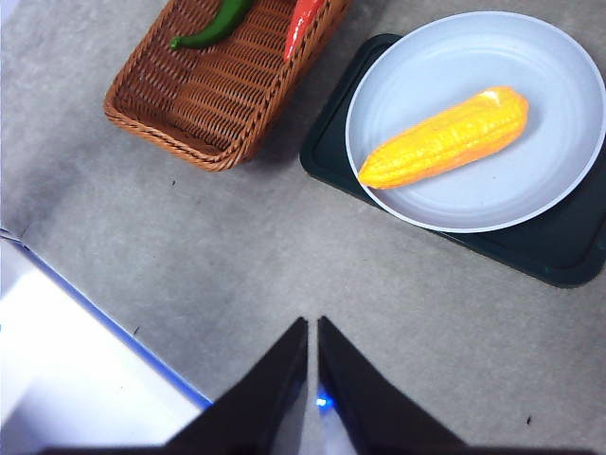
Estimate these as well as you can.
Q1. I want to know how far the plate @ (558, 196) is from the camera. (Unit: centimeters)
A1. The plate @ (558, 196) sits about 30.8 cm away.

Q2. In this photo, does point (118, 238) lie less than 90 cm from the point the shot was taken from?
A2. Yes.

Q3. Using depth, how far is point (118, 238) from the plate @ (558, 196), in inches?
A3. roughly 16.5 in

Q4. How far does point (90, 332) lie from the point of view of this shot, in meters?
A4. Close to 0.439 m.

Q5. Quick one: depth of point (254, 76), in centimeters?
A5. Approximately 45.7 cm.

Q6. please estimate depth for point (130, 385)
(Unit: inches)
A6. Approximately 15.9 in.

